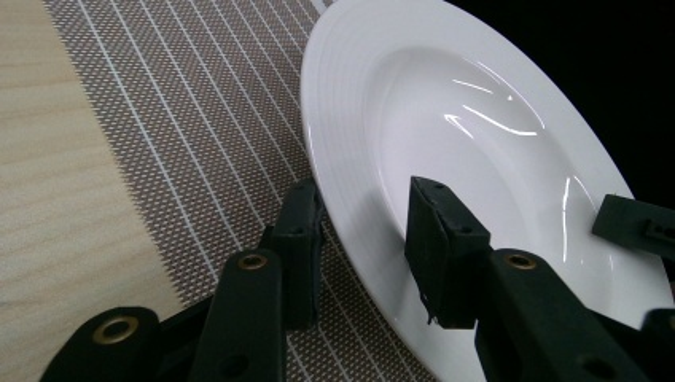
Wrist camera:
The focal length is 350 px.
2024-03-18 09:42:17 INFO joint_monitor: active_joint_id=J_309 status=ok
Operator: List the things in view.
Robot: A white plate, black gripper parts, a striped woven mat and a light wooden surface.
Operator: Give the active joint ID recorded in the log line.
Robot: J_309
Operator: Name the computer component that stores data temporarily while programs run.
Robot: RAM (random-access memory)
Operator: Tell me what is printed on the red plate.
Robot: The plate is white, with no print visible.
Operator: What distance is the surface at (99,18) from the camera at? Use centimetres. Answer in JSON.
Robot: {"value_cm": 15}
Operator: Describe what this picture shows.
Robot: A black robotic gripper has its jaws on either side of the rim of a shiny white plate, above a woven striped mat on a light wooden surface.
